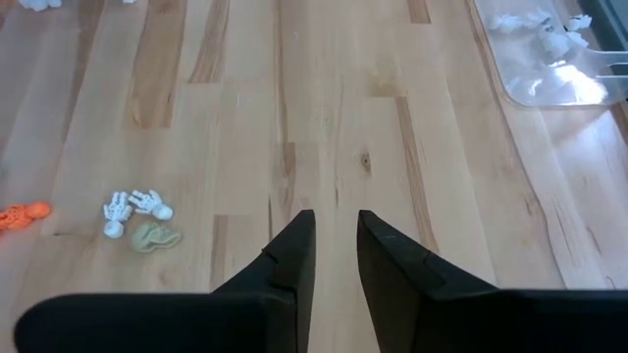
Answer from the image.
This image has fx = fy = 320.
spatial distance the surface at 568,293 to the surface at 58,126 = 35.1 centimeters
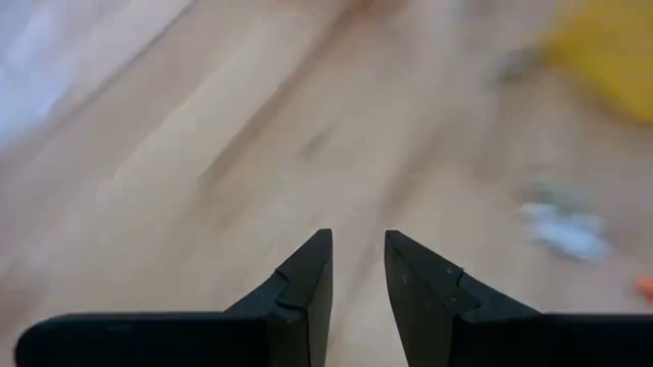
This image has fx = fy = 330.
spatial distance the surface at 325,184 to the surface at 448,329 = 16.5 centimeters
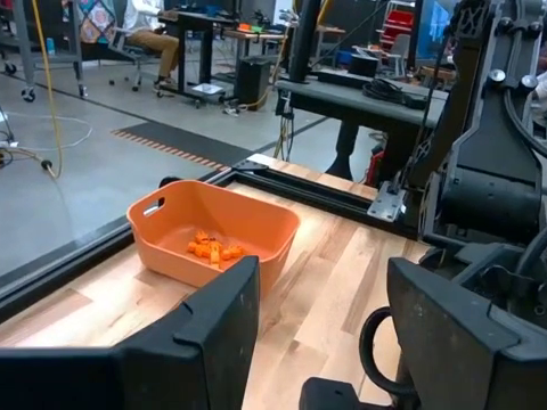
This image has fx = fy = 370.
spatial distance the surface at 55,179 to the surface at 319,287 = 241.1 centimeters
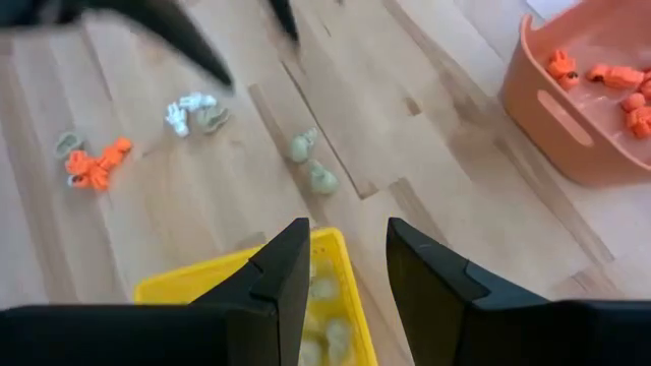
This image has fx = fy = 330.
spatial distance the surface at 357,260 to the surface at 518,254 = 12.5 centimeters
